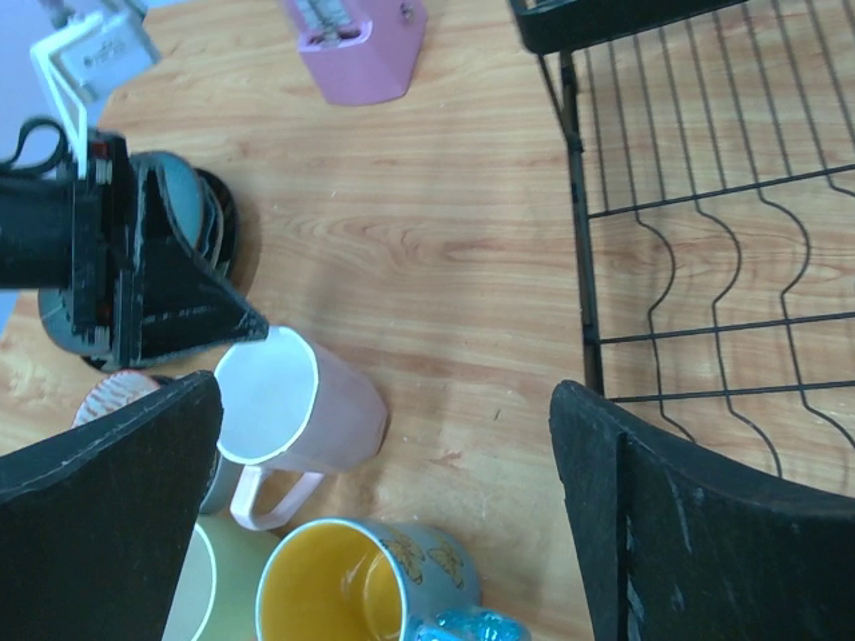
If I nudge the handle at pixel (255, 521) horizontally to increase its separation from the gripper, does it move right or left? left
Relative to the pink mug at pixel (306, 433), does the gripper go toward or away from it when sliding slightly left in the camera's view? toward
